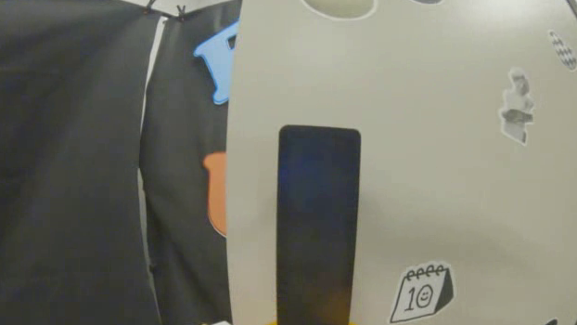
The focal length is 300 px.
est. distance pixel (173, 269) to the black handle near (317, 260) ... 107.1 cm.
est. distance pixel (68, 247) to pixel (145, 254) ... 31.9 cm.
est. distance pixel (58, 133) to pixel (203, 122) ... 51.0 cm.
est. distance pixel (75, 270) to pixel (70, 314) ... 18.5 cm.
how much farther pixel (173, 269) is than pixel (75, 270) ... 22.1 cm.
the black handle near (317, 260) distance to camera ... 10.3 cm.
nearest pick (pixel (145, 254), pixel (70, 314)) ... Pixel (70, 314).
